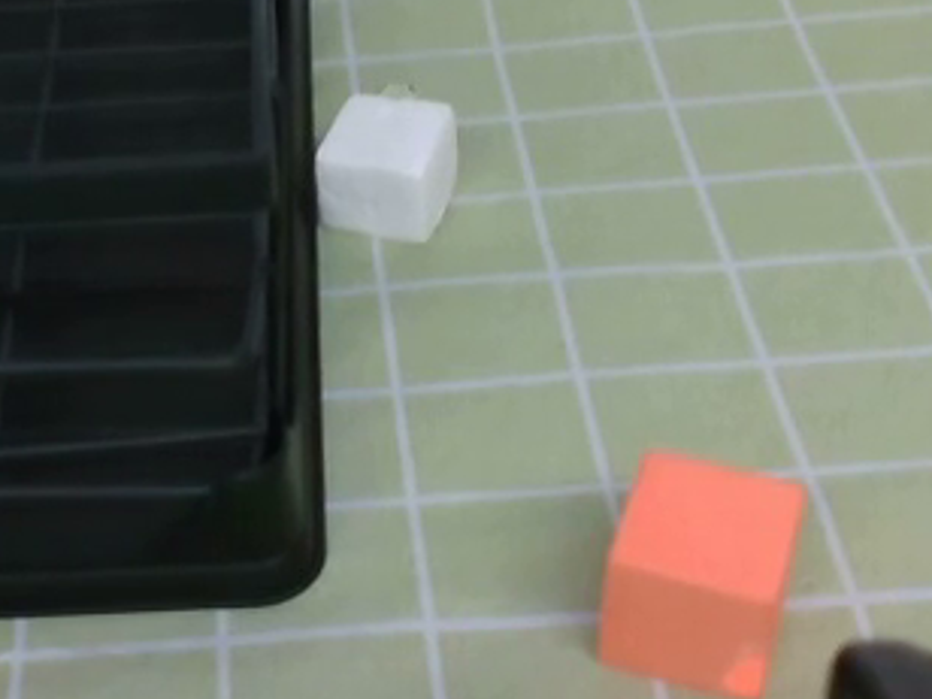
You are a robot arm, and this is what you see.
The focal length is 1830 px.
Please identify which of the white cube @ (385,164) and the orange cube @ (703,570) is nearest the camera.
The orange cube is the nearer one.
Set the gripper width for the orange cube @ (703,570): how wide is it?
roughly 0.038 meters
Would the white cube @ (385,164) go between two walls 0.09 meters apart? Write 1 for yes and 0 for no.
1
